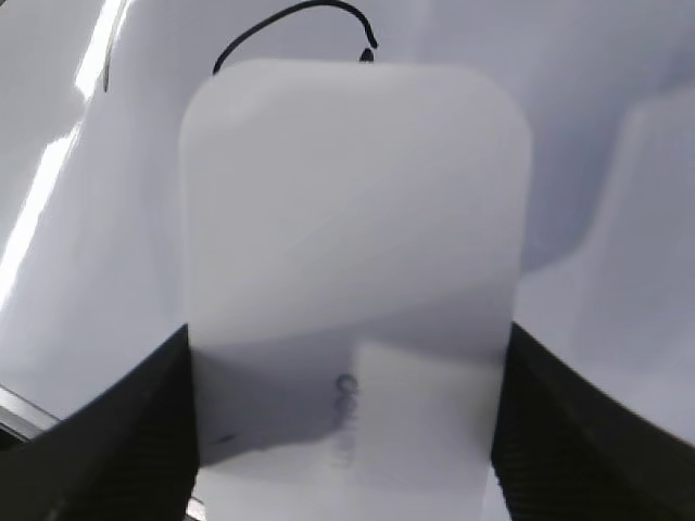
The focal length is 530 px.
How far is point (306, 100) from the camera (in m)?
0.099
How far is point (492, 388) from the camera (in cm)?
10.5
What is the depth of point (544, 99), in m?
0.207
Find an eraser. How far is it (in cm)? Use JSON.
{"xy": [353, 250], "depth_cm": 10.4}
